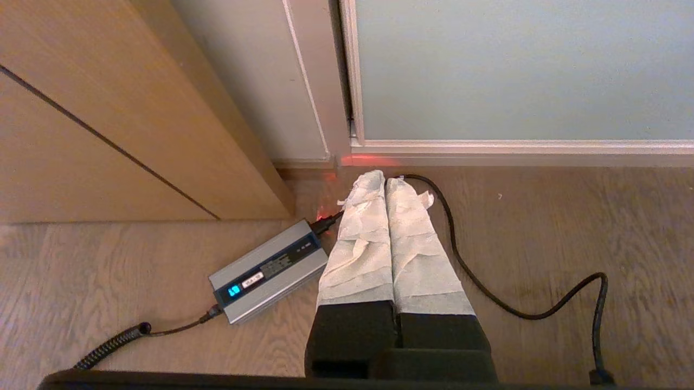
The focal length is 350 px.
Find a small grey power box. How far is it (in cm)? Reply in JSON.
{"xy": [251, 283], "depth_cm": 66.6}
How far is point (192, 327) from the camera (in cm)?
70.1
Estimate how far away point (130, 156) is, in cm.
48.4
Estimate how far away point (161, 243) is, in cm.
76.9
